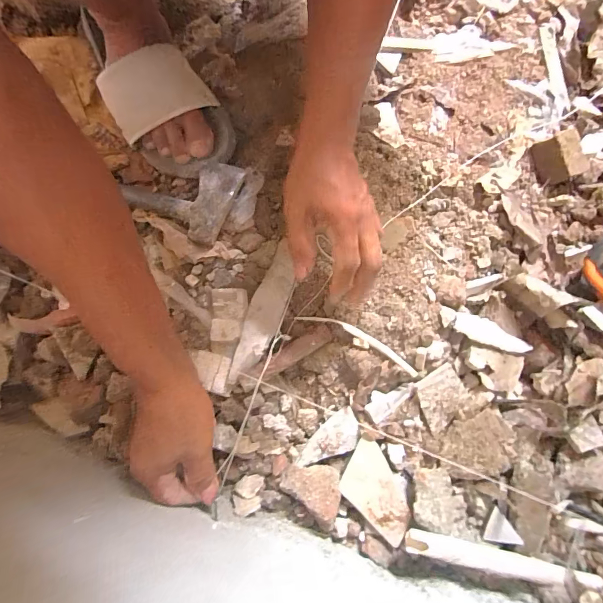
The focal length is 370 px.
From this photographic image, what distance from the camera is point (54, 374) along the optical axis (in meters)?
0.38

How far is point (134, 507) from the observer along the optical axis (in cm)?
30.5

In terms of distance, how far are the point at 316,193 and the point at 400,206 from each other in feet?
0.56

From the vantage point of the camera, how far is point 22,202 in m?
0.21

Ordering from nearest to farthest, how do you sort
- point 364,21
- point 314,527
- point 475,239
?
point 364,21
point 314,527
point 475,239

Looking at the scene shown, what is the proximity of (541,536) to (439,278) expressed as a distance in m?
0.27

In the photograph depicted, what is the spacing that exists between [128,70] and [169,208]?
0.511 feet

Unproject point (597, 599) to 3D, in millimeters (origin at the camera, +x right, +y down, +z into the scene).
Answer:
(262, 263, 347)

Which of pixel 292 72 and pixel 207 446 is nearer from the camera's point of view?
pixel 207 446

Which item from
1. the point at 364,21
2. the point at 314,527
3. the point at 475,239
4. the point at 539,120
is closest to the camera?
the point at 364,21

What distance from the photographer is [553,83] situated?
474 millimetres

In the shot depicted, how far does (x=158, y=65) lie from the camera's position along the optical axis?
0.39m

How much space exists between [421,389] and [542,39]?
493 mm

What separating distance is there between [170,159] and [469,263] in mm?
358

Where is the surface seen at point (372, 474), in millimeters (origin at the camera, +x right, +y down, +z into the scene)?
(69, 168, 372)

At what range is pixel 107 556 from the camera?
27.5 cm

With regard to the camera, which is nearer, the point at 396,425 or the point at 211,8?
the point at 396,425

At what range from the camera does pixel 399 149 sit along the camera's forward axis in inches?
17.16

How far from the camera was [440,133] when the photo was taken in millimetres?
455

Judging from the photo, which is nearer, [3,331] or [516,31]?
[3,331]

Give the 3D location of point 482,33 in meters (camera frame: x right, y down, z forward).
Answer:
(0.244, -0.361, 0.485)

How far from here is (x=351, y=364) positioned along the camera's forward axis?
1.240ft

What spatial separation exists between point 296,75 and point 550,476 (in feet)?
1.77
